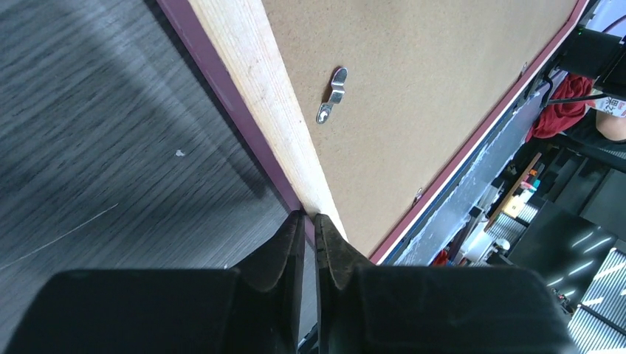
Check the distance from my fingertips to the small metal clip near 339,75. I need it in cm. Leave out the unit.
6.5

